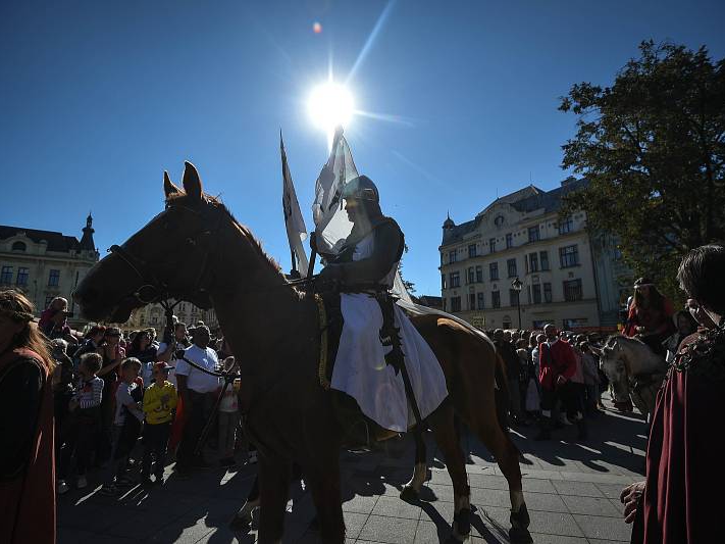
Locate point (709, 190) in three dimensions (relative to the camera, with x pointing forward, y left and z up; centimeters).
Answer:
(1581, -1476, 348)

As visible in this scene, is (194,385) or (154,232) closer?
(154,232)

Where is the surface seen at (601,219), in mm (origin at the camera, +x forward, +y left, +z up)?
(19407, -12533, 2739)

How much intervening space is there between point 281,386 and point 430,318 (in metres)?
1.82

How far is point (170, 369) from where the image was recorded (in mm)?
7010

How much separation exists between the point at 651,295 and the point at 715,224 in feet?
56.9

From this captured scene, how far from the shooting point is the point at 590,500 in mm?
4454

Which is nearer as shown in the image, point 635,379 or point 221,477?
point 635,379

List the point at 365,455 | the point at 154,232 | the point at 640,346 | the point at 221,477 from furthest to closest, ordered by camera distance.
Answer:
the point at 365,455
the point at 221,477
the point at 640,346
the point at 154,232

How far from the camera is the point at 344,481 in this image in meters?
5.37

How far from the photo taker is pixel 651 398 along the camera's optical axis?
15.4 ft

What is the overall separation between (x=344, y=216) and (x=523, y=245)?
148ft

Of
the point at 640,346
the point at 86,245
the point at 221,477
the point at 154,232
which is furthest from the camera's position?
the point at 86,245

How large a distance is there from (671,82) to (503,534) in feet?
67.6

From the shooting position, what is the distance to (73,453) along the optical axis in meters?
5.82

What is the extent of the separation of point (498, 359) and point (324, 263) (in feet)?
7.62

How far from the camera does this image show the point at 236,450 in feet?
25.4

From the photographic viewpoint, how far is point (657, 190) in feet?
54.0

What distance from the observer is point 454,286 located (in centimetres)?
5255

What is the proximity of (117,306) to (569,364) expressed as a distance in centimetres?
968

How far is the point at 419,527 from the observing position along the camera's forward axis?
3.81m

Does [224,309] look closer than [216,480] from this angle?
Yes

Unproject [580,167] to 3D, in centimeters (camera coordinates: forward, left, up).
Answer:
(1959, -1158, 554)
